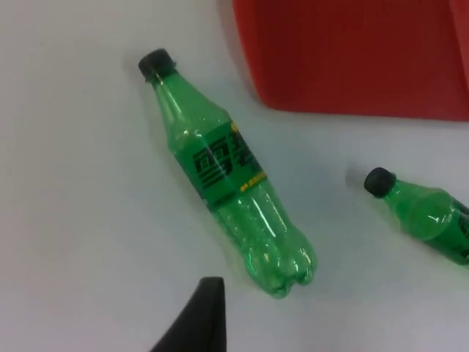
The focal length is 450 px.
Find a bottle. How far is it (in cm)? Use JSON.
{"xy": [206, 142], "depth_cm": 37.5}
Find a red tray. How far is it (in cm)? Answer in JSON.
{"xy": [386, 58], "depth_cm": 55.8}
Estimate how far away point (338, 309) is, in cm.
45.7
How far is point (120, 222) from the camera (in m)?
0.385
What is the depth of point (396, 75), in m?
0.558
